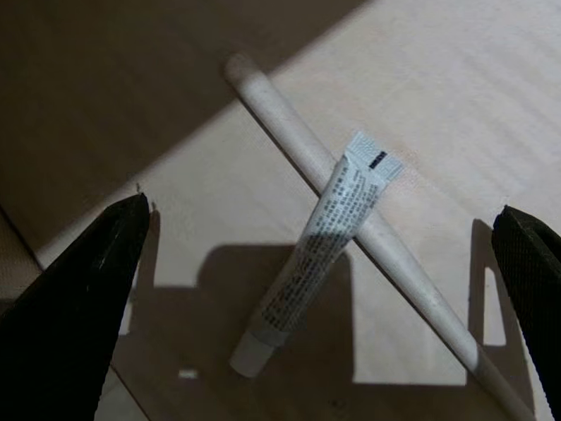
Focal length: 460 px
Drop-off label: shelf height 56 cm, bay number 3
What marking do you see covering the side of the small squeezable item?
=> Rows of small printed text
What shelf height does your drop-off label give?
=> The label gives a shelf height of 56 cm.
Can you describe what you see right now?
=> I see a small white tube with a cap resting across a long pale rod on a light surface, with dark gripper fingers on both sides and shadows falling over the scene.
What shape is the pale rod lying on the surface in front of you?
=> It is long, thin and straight, like a stick.
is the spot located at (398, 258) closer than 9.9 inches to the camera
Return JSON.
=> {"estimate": true}
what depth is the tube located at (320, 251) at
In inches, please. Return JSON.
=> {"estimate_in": 5.3}
